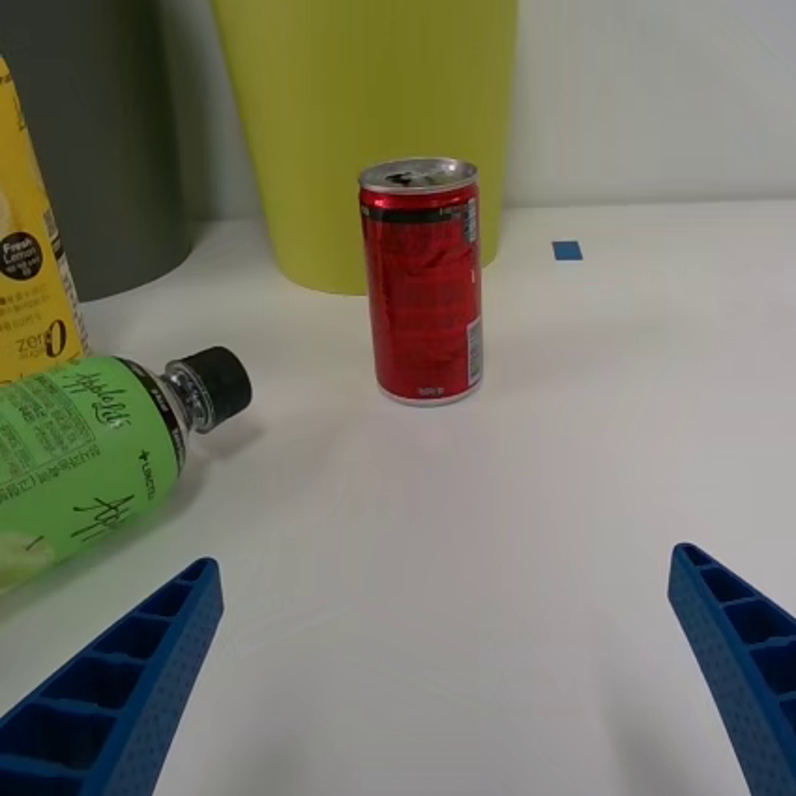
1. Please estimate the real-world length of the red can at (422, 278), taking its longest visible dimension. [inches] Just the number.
4.4
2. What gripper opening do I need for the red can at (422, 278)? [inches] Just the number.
2.0
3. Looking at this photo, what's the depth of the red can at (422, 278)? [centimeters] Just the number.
31.3
